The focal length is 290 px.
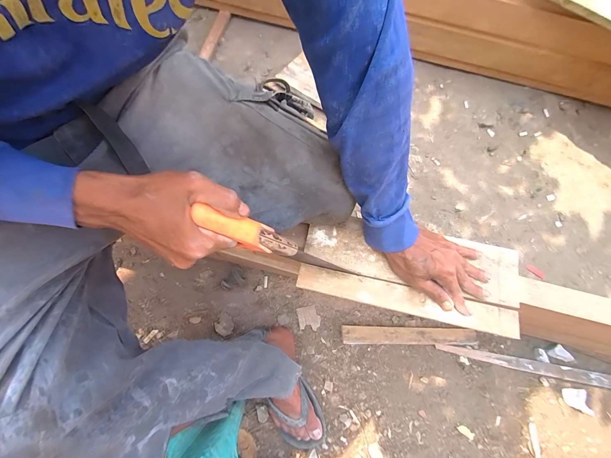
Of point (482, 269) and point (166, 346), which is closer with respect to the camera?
point (166, 346)

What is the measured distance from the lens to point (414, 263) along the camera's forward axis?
419mm

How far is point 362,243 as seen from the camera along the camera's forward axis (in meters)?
0.469

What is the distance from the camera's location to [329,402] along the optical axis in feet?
2.114

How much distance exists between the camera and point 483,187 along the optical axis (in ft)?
2.837

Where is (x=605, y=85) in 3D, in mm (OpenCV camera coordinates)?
(885, -423, 846)

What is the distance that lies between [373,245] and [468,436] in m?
0.549

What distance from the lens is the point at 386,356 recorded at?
695 millimetres

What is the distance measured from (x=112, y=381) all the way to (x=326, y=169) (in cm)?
35.3

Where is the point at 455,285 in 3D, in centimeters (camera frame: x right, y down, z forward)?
(21.8, 8.2, 41.8)

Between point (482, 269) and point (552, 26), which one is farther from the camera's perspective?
point (552, 26)

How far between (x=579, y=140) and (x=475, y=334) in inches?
29.92

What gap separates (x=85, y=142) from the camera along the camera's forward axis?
348 mm

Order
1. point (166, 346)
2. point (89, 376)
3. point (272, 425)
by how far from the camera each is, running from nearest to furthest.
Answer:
1. point (89, 376)
2. point (166, 346)
3. point (272, 425)

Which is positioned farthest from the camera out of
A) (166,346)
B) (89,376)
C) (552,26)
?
(552,26)

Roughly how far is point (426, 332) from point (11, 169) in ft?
2.520

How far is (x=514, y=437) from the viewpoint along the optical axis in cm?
64.9

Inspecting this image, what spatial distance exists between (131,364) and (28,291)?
0.132 meters

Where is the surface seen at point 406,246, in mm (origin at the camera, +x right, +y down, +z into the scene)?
(148, 25, 422)

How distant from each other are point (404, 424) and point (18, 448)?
2.204ft

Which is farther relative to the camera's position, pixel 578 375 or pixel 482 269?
pixel 578 375

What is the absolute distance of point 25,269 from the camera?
0.295 meters

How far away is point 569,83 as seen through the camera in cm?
88.6
